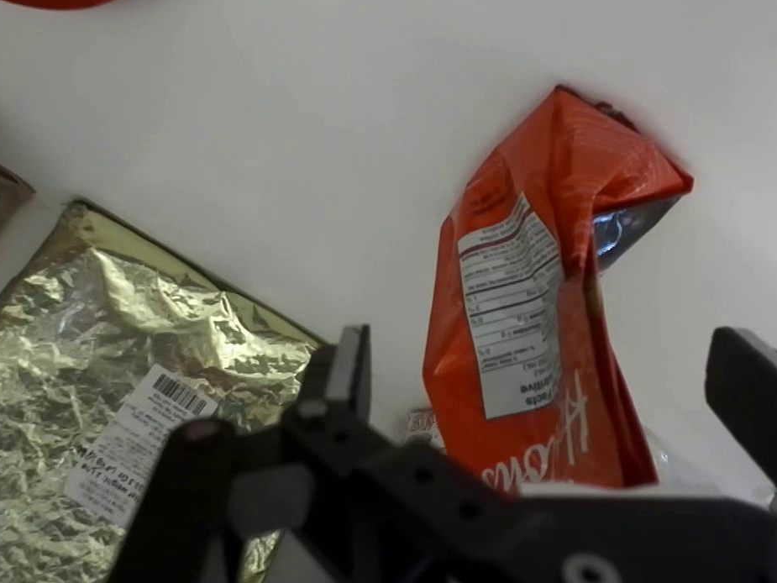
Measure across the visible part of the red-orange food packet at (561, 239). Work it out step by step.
Real size ≈ 13.9 cm
Endpoints: (532, 480), (579, 98)
Apparent size = sqrt((579 - 532)^2 + (480 - 98)^2) = 385 px
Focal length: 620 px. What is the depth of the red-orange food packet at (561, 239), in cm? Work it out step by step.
Depth = focal length * real size / apparent size = 620 * 13.9 / 385 = 22.4 cm
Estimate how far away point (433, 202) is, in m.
0.329
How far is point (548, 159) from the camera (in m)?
0.217
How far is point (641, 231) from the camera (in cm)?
25.4
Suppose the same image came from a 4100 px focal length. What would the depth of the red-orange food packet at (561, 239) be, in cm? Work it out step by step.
Depth = focal length * real size / apparent size = 4100 * 13.9 / 385 = 148.0 cm
